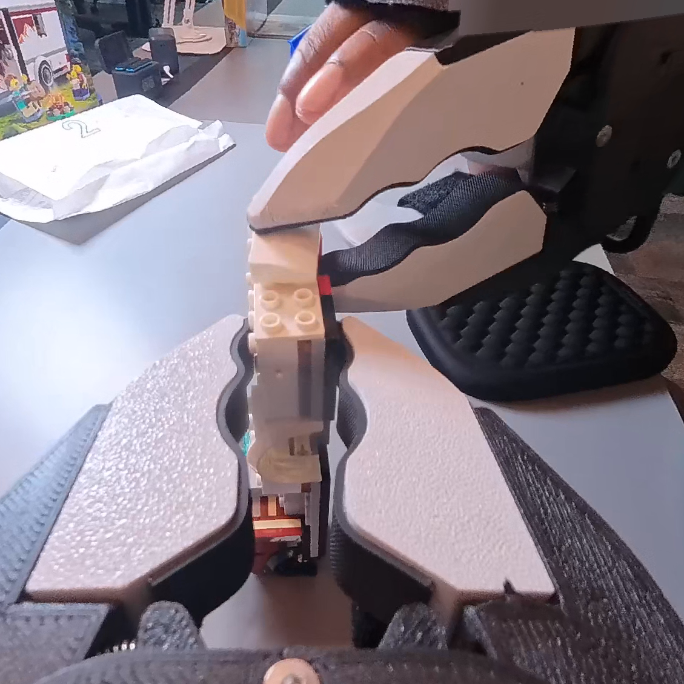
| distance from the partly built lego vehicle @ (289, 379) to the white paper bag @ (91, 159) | 18.8 in |
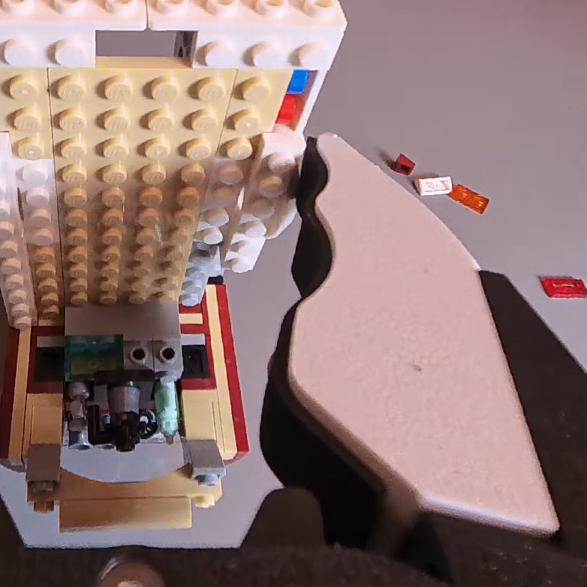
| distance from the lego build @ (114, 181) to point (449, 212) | 9.0 in |
